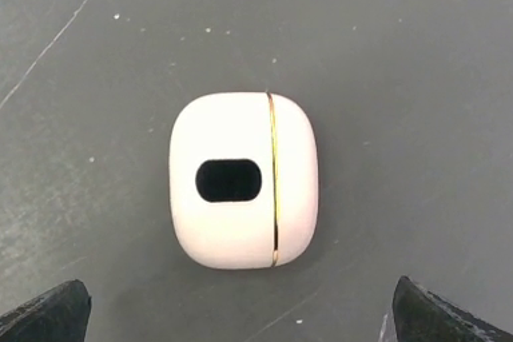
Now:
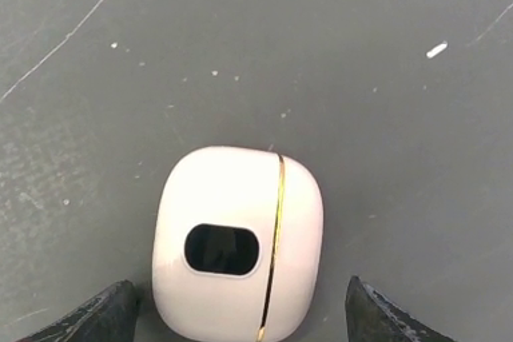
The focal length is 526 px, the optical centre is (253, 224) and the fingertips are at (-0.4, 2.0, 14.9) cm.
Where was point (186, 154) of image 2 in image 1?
[188, 103]
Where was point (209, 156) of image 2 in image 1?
[207, 102]
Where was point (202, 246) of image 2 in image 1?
[211, 179]
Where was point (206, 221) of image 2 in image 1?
[211, 157]
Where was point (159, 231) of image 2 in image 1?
[172, 173]
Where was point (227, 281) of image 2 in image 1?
[237, 208]
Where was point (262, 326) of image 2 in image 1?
[276, 248]
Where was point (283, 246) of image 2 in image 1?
[282, 170]
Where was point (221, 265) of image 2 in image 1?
[229, 194]
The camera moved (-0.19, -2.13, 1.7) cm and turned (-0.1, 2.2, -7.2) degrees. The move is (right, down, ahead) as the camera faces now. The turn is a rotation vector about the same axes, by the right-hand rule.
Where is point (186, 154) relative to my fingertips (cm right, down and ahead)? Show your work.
Same point in image 1: (188, 103)
Lens distortion: small
With the camera's turn undone = (188, 103) rotated by (0.1, -2.2, 7.2) degrees = (183, 93)
Parallax in y = 93 - 154 = -61 px
Pixels from centre = 93 - 224 = -131 px
Depth = (focal length * move down - pixels from centre * move ahead) / parallax = (526 * (-2.13) - (-131) * 1.7) / (-61) = (-1120.38 - (-222.7)) / (-61) = -897.68 / (-61) = 14.7 cm
Right of the camera = (x - centre x) * depth / focal length = (186 - 253) * 14.7 / 526 = -1.9 cm
Down from the camera = (y - centre y) * depth / focal length = (154 - 224) * 14.7 / 526 = -2.0 cm
From the fingertips = (right, down, depth) - fingertips = (-1.9, -2.0, 14.7) - (-0.4, 2.0, 14.9) = (-1.5, -4.0, -0.2) cm
Between the fingers? no
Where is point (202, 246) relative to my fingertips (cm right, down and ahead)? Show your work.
Same point in image 1: (211, 179)
Lens distortion: small
With the camera's turn undone = (211, 179) rotated by (0.1, -2.2, 7.2) degrees = (197, 172)
Parallax in y = 172 - 246 = -74 px
Pixels from centre = 172 - 224 = -52 px
Depth = (focal length * move down - pixels from centre * move ahead) / parallax = (526 * (-2.13) - (-52) * 1.7) / (-74) = (-1120.38 - (-88.4)) / (-74) = -1031.98 / (-74) = 13.9 cm
Right of the camera = (x - centre x) * depth / focal length = (202 - 253) * 13.9 / 526 = -1.3 cm
Down from the camera = (y - centre y) * depth / focal length = (246 - 224) * 13.9 / 526 = 0.6 cm
From the fingertips = (right, down, depth) - fingertips = (-1.3, 0.6, 13.9) - (-0.4, 2.0, 14.9) = (-0.9, -1.4, -1.0) cm
Between the fingers? maybe
